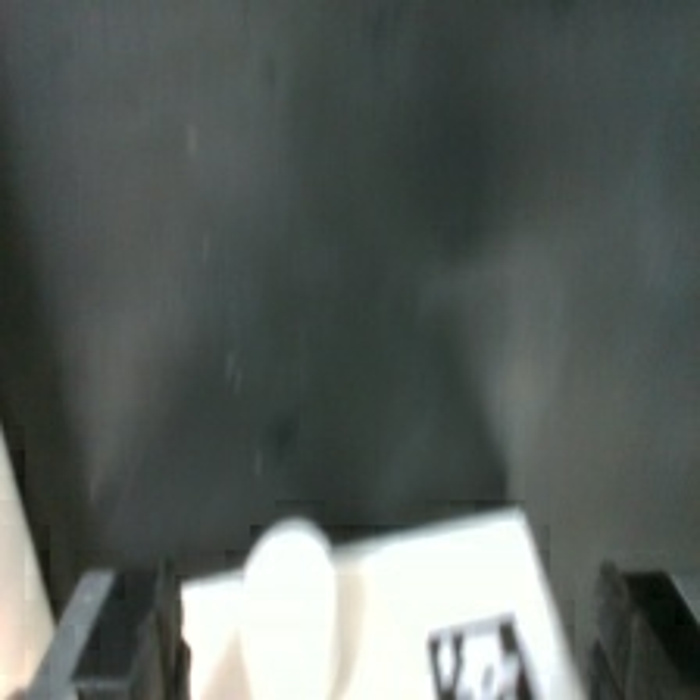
Operator: distance camera the surface at <545, 660>
Use a full sentence.
Robot: Relative to the camera, the surface at <545, 660> sits at a depth of 10.2 cm.
Operator: Estimate the true distance between the surface at <364, 176> and the surface at <489, 623>. Use a full sentence.
Robot: The vector from the surface at <364, 176> to the surface at <489, 623> has a length of 6.1 cm.
Operator: Let me know the depth of the surface at <654, 548>. Use a full sentence.
Robot: Relative to the camera, the surface at <654, 548> sits at a depth of 13.7 cm.
Operator: The surface at <364, 176> is how far from the camera? Use a full sentence.
Robot: The image puts the surface at <364, 176> at a depth of 10.4 cm.
Operator: What distance separates the surface at <207, 539> from the camera? Use a full sentence.
Robot: From the viewpoint of this photo, the surface at <207, 539> is 12.2 cm away.
